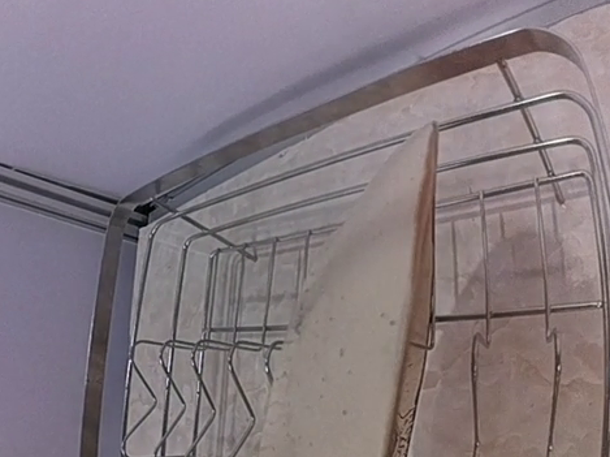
(1) Which is farther out, pixel column 302, row 12 or pixel column 211, row 361? Reply in plain English.
Solution: The farther one is pixel column 211, row 361.
(2) Pixel column 302, row 12 is how far from pixel column 299, row 231? Reply in plain English.
Solution: Just about 6.2 in.
(3) How far from the camera would you say pixel column 375, row 41 is? Reply in plain English.
Solution: Maybe 12.3 in.
(4) Is the separation between pixel column 243, row 124 and the camera under 30 in? (yes/no)
Solution: Yes
